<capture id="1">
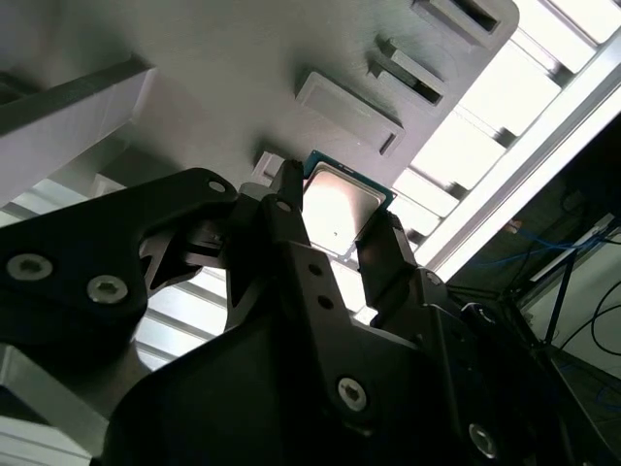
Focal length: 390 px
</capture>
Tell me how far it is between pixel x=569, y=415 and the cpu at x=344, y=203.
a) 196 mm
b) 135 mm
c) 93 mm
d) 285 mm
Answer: c) 93 mm
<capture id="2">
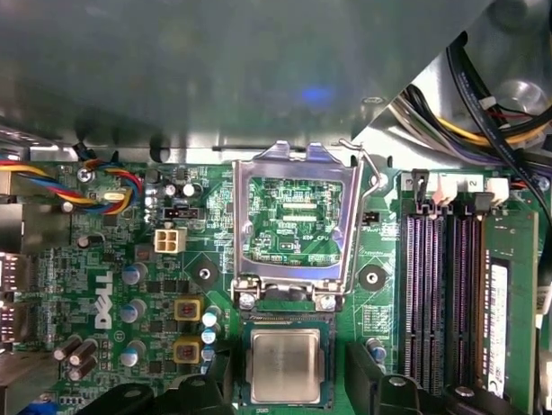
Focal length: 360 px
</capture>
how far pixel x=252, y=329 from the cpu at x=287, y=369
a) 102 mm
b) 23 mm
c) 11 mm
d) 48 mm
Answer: b) 23 mm
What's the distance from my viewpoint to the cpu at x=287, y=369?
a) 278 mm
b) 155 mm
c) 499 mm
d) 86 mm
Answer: b) 155 mm
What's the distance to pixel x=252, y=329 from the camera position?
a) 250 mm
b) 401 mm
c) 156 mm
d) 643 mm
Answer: c) 156 mm
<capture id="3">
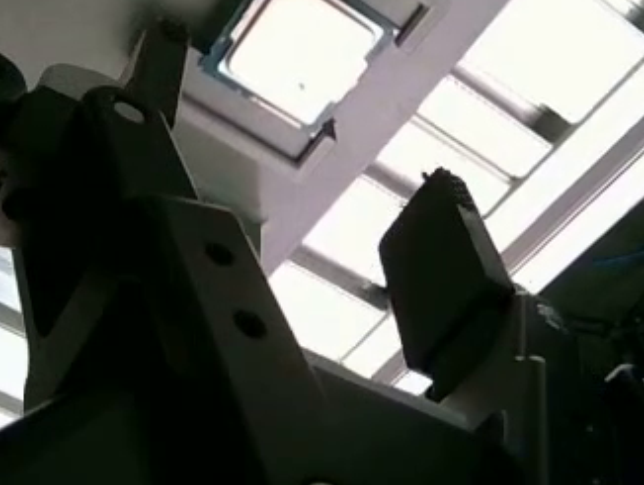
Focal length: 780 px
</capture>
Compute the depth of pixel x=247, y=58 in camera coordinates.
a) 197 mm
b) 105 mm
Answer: a) 197 mm
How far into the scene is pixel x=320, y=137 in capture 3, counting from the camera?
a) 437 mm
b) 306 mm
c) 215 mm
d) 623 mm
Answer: c) 215 mm
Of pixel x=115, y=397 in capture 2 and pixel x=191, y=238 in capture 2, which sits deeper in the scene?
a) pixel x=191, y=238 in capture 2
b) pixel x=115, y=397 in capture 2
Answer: a) pixel x=191, y=238 in capture 2
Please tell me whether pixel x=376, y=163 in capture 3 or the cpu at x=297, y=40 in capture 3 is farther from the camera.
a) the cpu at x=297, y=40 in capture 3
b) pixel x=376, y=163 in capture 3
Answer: b) pixel x=376, y=163 in capture 3
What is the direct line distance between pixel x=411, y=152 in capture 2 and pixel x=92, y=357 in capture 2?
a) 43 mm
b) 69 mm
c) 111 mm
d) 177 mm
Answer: d) 177 mm
